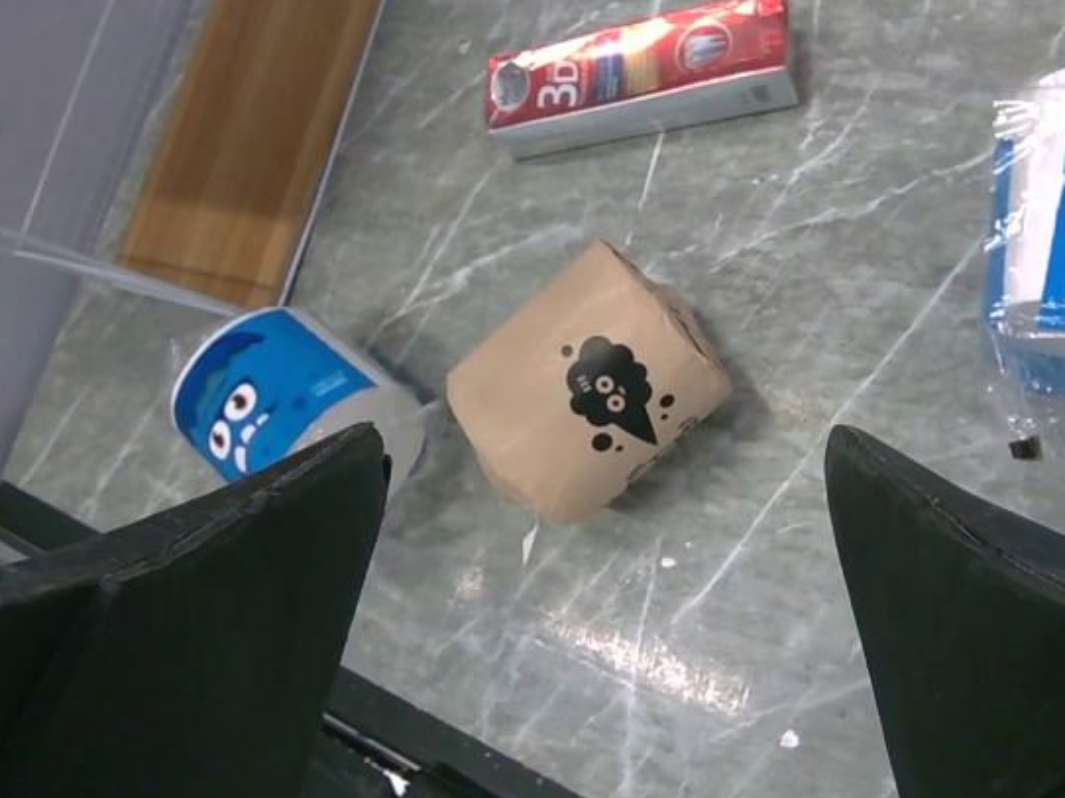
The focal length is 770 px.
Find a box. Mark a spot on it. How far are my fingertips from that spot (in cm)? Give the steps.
Where the fingertips would meet: pixel (602, 445), depth ~ 14.9 cm
Box: pixel (714, 59), depth ~ 44.6 cm
Forward = object depth - fingertip depth = 44.6 - 14.9 = 29.7 cm
Right of the fingertips ~ 5.4 cm
Down from the fingertips ~ -18.6 cm
Distance = sqrt(forward**2 + right**2 + down**2) = sqrt(29.7**2 + 5.4**2 + (-18.6)**2) = 35.5 cm
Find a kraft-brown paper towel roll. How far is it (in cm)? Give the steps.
Pixel: (596, 378)
Opposite edges: (518, 313), (651, 463)
Size in pixels = sqrt((651 - 518)**2 + (463 - 313)**2) = 200 px
Actual size ~ 10.0 cm
Distance = focal length * actual size / size in pixels = 770 * 10.0 / 200 = 38.5 cm
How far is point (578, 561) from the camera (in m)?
0.447
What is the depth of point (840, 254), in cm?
43.2
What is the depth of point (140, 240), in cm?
63.9
